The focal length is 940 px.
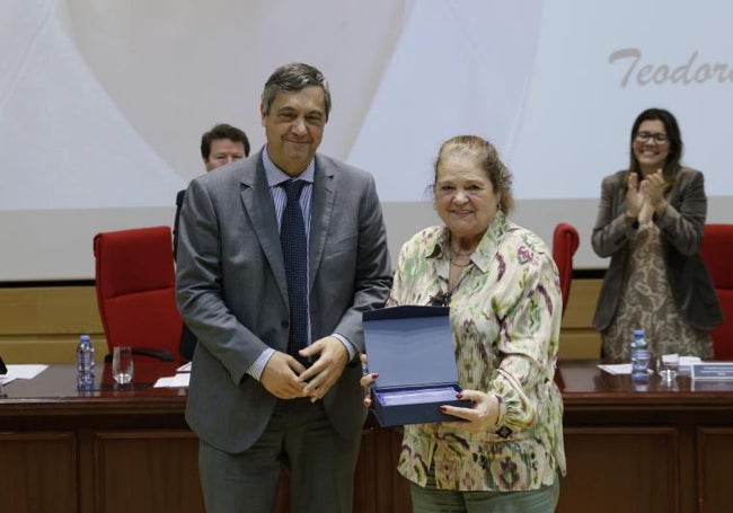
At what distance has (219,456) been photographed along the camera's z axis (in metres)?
2.13

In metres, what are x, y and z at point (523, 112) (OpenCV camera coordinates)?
(0.75, -0.69, 4.49)

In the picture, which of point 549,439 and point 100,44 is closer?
point 549,439

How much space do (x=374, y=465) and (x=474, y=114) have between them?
2147 millimetres

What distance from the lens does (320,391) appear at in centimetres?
204

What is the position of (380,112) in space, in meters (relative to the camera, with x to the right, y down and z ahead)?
(0.07, -0.70, 4.53)

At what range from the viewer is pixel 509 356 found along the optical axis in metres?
1.81

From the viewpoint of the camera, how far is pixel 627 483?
286cm

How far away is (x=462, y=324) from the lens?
73.1 inches

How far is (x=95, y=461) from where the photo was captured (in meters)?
2.87

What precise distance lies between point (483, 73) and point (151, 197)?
5.67 feet

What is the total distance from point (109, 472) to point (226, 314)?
41.5 inches

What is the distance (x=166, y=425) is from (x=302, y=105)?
1.27 m

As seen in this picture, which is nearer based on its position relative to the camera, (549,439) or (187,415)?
(549,439)

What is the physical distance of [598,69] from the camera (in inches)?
174

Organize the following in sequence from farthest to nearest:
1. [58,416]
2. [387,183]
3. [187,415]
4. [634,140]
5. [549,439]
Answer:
[387,183]
[634,140]
[58,416]
[187,415]
[549,439]

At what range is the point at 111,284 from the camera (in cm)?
361

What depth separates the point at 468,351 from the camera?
6.11ft

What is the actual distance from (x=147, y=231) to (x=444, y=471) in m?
2.14

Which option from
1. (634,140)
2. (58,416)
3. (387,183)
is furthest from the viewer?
(387,183)

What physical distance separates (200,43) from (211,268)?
270cm

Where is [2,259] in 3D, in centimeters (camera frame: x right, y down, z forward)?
(-184, 2, 476)

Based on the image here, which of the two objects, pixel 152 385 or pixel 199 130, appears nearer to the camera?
pixel 152 385
